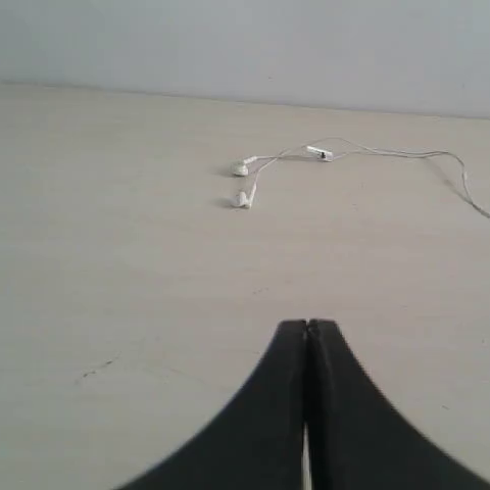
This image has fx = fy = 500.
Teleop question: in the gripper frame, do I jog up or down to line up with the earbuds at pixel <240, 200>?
down

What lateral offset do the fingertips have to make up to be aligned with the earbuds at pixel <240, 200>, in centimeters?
6.5 centimeters to the left

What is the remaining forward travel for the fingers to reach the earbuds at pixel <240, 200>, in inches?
13.7 inches

